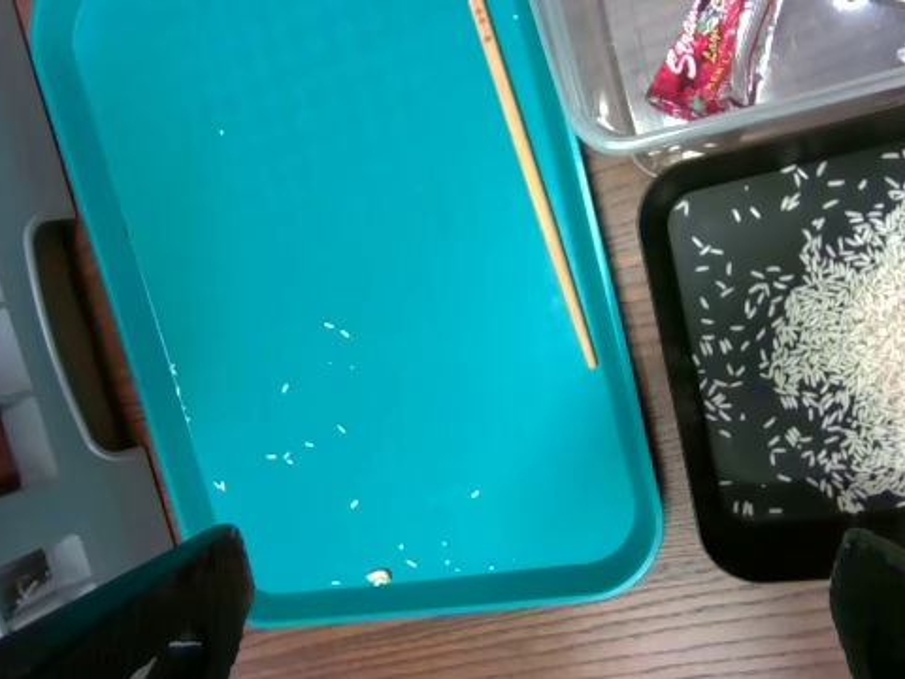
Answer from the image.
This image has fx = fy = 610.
1. How far laterally do the gripper fingers have to travel to be aligned with the chopstick? Answer in cm.
Left 2.2 cm
2. Is the red wrapper still farther away than 14 cm along the line the tool tip is pointing? Write 1 for yes and 0 for no.
1
3. Say whether I should move up or down, in my camera's view, to point at the teal tray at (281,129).
Up
4. What is the depth gap between the gripper fingertips and the teal tray, along the approach direction only? Answer in cm.
28.2 cm
5. does the gripper need to shift left to line up with the red wrapper
Write 1 for yes and 0 for no.
0
